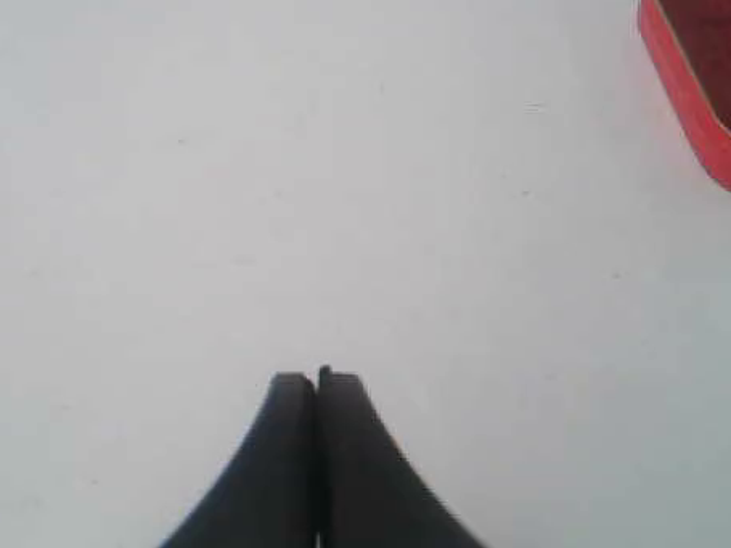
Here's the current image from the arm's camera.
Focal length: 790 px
Is the point at <26, 187> or the point at <163, 323> the nearer one?
a. the point at <163, 323>
b. the point at <26, 187>
=> a
Please give distance of the point at <575, 355> from the point at <163, 323>.
a. 11.3 inches
b. 2.8 inches
c. 22.6 inches
d. 5.6 inches
=> d
Identify the one closer to the camera: the point at <294, 174> or the point at <243, 320>.
a. the point at <294, 174>
b. the point at <243, 320>
=> b
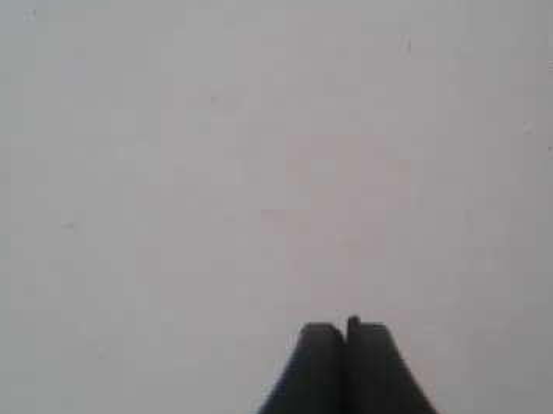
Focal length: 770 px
Is the point at <55, 2> or the point at <289, 300> the nearer one?
a. the point at <289, 300>
b. the point at <55, 2>
=> a
Please give distance of the point at <455, 322> from the point at <144, 41>.
a. 13.3 inches
b. 8.6 inches
=> b
Identify the one closer to the camera: the point at <214, 231> or the point at <410, 49>.
a. the point at <410, 49>
b. the point at <214, 231>
=> b
